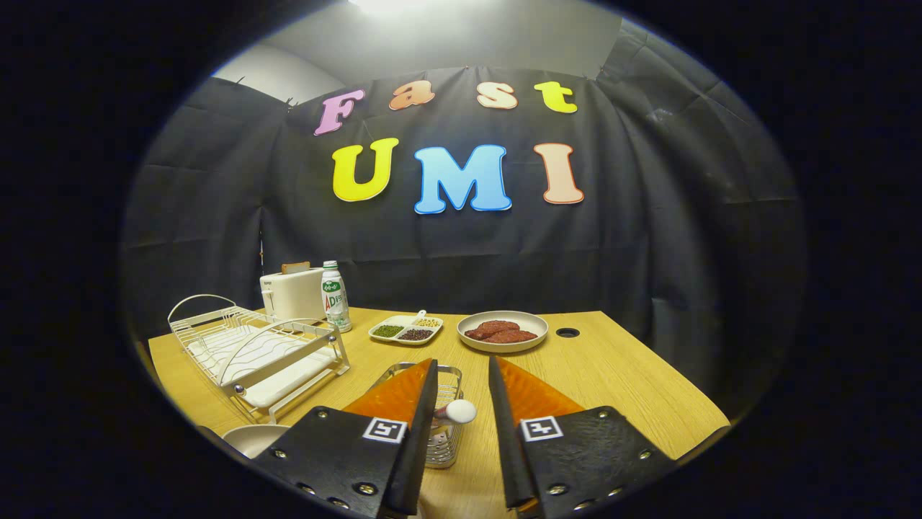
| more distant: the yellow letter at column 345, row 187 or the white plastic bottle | the yellow letter |
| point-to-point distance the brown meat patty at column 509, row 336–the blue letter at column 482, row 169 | 66.6 centimetres |
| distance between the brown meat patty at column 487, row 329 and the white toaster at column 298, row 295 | 46.8 centimetres |
